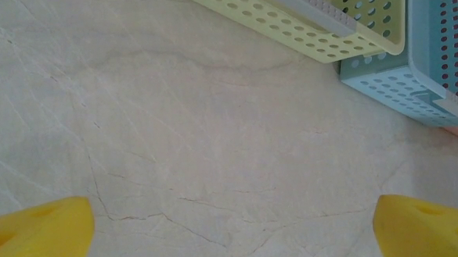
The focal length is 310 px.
How far left/right must the TCP travel to sit in line with the blue basket at <434, 83>, in millimeters? Use signs: + is right.
185
Tell me the along-axis distance from the gripper's tips to the blue basket at <434, 83>. [millimeters]
187
